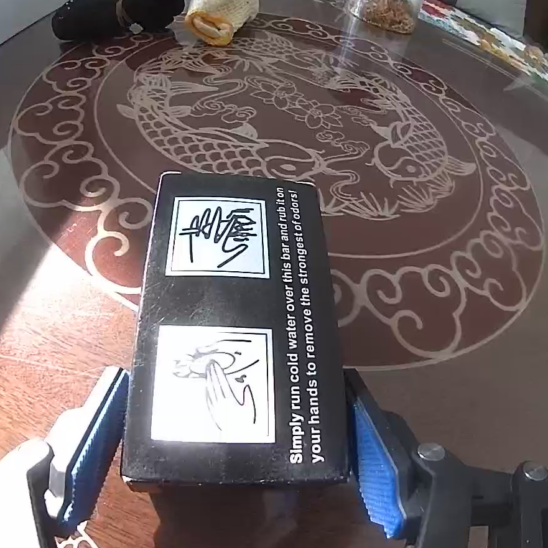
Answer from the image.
Prompt: Can the hand, opened 4 centimetres, get around the black box? Format: JSON
Response: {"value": false}

